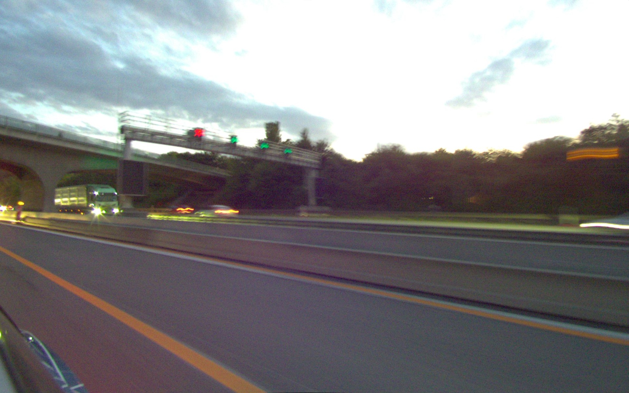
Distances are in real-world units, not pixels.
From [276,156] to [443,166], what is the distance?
56.3ft

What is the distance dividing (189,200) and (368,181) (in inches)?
1603

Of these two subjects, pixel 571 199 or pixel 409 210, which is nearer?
pixel 571 199

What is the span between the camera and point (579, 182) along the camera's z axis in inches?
982

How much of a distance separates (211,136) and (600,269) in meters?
27.1

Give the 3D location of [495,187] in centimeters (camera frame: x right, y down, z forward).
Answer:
(1626, -66, 2856)

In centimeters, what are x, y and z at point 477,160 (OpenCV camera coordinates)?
(1647, -329, 3208)

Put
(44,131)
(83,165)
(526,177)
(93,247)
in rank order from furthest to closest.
1. (83,165)
2. (44,131)
3. (526,177)
4. (93,247)

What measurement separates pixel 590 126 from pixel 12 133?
59.9 meters

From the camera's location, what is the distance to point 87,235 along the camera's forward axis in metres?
14.6

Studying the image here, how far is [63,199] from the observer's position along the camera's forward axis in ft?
149

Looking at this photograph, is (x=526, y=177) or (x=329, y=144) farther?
(x=329, y=144)

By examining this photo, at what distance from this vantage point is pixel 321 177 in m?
42.7

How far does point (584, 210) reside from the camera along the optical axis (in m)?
23.5

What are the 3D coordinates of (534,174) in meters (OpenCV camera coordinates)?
(18.65, -1.67, 27.05)

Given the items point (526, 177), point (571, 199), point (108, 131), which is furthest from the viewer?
point (526, 177)

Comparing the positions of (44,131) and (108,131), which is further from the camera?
(44,131)

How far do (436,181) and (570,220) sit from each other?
12023 mm

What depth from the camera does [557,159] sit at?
27030 millimetres

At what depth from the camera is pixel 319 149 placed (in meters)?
48.4

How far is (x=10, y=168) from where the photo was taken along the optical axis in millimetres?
34812

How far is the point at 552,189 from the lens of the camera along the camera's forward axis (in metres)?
25.8

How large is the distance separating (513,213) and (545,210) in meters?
2.16
